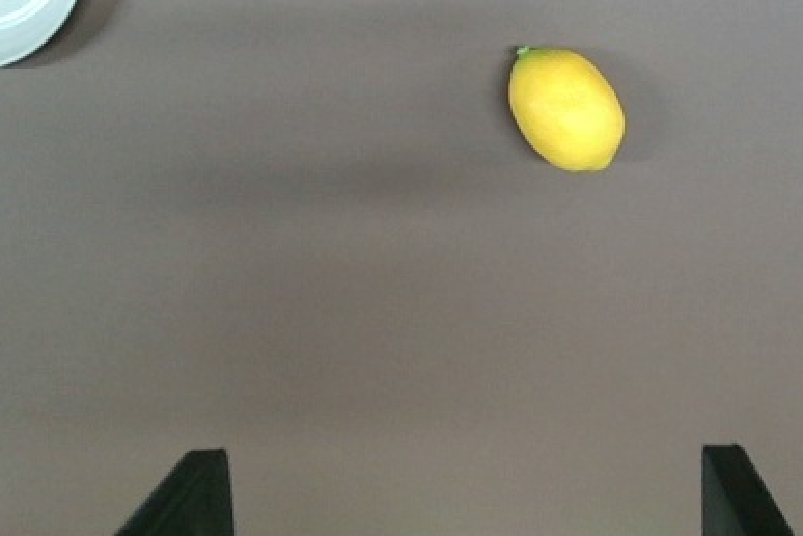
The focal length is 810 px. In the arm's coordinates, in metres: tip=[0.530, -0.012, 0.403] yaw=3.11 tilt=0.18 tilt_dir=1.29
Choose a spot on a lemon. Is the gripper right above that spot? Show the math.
Lemon: pixel (567, 109)
Going straight down, the gripper lands at: (523, 103)
Error right in the picture ≈ 0.027 m
Error up in the picture ≈ -0.001 m
Picture right, in the arm's axes = (cos(yaw), sin(yaw)) = (cos(3.11), sin(3.11)) = (-1.000, 0.032)
Picture up, in the arm's axes = (-sin(yaw), cos(yaw)) = (-0.032, -1.000)
Move = error right × picture right + error up × picture up = 0.027 × (-1.000, 0.032) + (-0.001) × (-0.032, -1.000) = (-0.027, 0.002) m
Target = tip + move = (0.530, -0.012) + (-0.027, 0.002) = (0.503, -0.010) m
Length of the move = √((-0.027)² + 0.002²) = 0.027 m
Lined up (within 0.02 m)? 0.027 ≥ 0.02, so no
